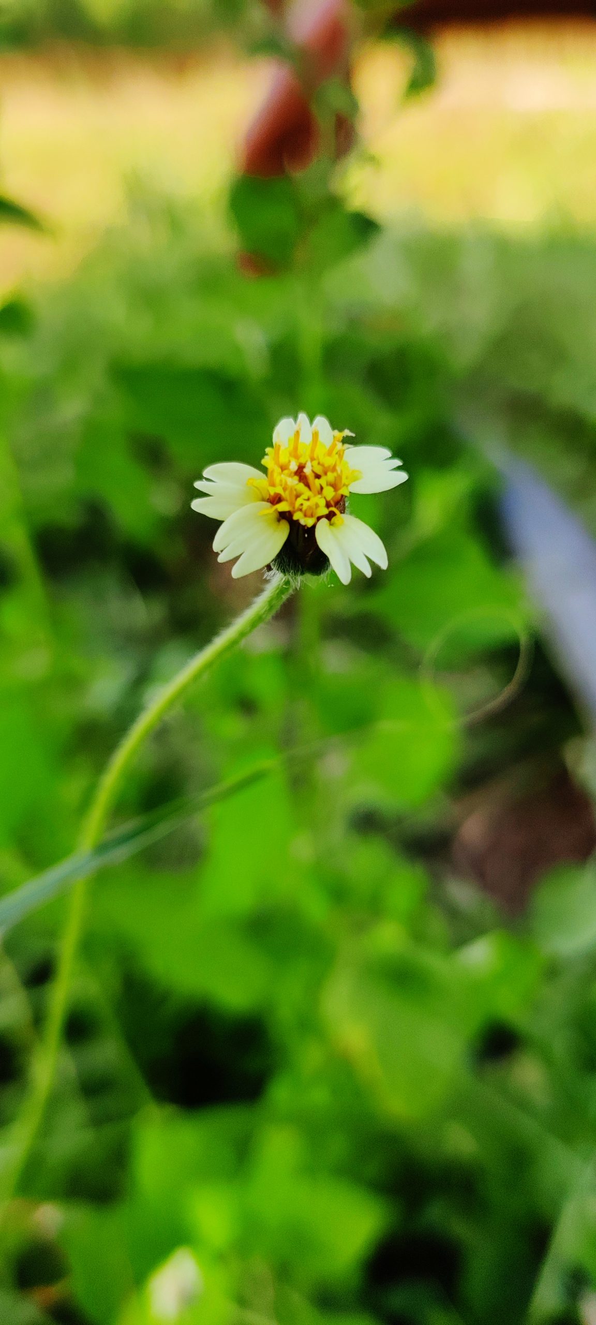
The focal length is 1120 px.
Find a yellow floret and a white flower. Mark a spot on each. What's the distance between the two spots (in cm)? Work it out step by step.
Yellow floret: pixel (306, 479), depth ≈ 7.9 cm
White flower: pixel (298, 504), depth ≈ 7.7 cm
Offset in the image plane ≈ 0.2 cm
Depth offset = 7.9 - 7.7 = 0.2 cm
Distance = √(offset in the image plane² + depth offset²) = √(0.2² + 0.2²) = 0.3 cm
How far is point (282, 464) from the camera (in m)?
0.079
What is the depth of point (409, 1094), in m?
0.117
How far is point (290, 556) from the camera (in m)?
0.076
